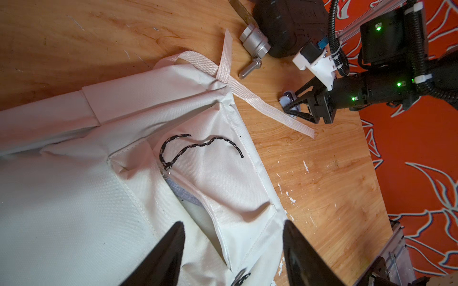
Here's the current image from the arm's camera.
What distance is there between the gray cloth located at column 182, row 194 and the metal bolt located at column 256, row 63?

29.8 centimeters

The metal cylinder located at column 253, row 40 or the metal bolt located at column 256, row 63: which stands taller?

the metal cylinder

